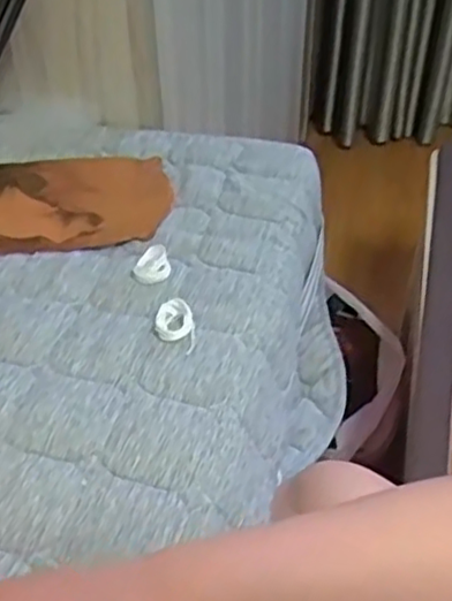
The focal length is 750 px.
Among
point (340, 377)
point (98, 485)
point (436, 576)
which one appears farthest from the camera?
point (340, 377)

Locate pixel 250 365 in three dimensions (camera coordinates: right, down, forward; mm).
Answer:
(17, 44, 505)

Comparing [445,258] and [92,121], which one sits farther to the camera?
[445,258]

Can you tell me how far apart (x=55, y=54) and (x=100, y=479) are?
0.418 m

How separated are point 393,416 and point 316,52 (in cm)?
87.5

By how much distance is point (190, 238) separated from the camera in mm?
587

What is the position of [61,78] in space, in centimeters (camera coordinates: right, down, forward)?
(-15.3, -20.7, 69.3)

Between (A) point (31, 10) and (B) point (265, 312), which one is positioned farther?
(A) point (31, 10)

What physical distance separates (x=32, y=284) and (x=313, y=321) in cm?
32.6

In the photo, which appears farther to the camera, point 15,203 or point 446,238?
point 446,238

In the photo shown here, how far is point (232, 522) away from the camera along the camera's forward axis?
17.29 inches

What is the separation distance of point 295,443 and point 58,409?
33.9 centimetres

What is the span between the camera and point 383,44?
1526 millimetres

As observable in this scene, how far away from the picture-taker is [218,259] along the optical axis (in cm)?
57.3

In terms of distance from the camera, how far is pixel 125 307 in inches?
21.23

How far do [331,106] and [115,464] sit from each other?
1517mm

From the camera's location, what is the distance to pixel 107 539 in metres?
0.411

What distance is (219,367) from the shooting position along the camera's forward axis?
50.0 cm

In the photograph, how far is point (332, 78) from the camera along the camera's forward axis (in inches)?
67.43

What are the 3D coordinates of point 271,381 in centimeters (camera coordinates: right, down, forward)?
(3.2, 5.8, 53.0)

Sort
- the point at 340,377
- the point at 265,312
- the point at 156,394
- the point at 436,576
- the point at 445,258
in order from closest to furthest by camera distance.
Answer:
the point at 436,576, the point at 156,394, the point at 265,312, the point at 340,377, the point at 445,258

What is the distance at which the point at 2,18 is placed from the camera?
628 mm

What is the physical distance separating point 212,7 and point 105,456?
1.903ft
